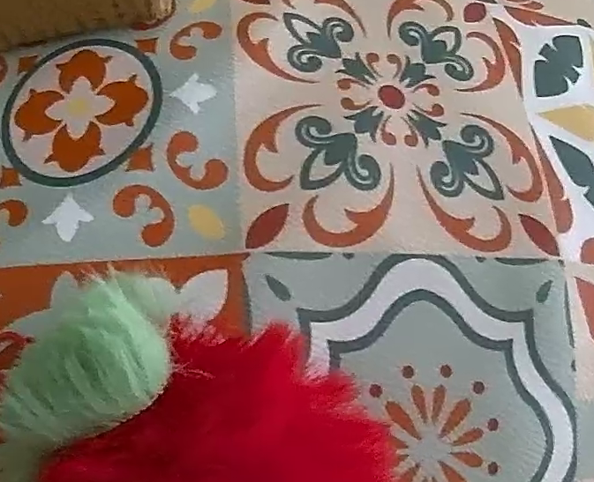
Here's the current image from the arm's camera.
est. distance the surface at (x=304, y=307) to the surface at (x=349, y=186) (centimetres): 4
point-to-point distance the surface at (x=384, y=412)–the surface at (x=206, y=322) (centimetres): 5
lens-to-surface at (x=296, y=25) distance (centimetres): 17
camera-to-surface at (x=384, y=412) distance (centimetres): 13
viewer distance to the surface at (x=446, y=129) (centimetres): 16
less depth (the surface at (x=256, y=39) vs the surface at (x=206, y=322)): surface at (x=206, y=322)
